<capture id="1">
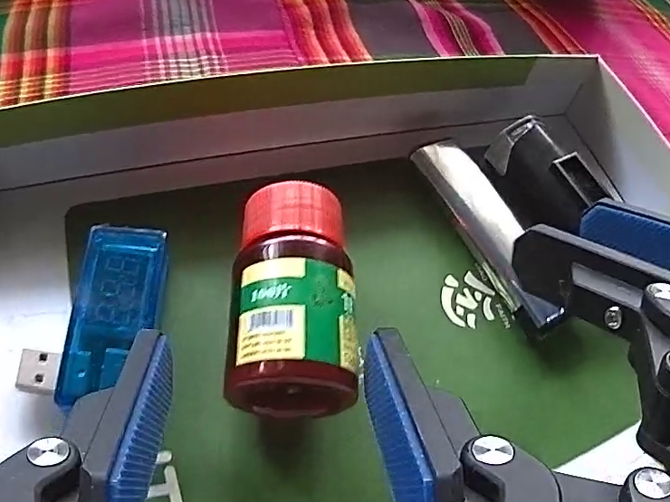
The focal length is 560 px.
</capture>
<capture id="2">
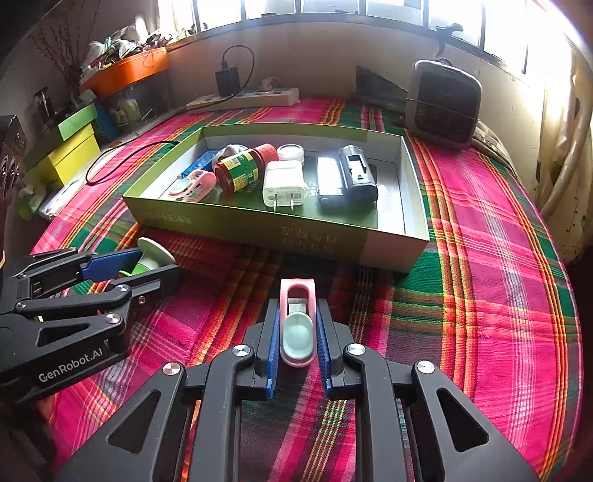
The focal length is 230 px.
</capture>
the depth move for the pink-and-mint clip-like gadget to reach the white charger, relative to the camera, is farther
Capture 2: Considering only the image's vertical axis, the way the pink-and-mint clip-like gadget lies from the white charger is down.
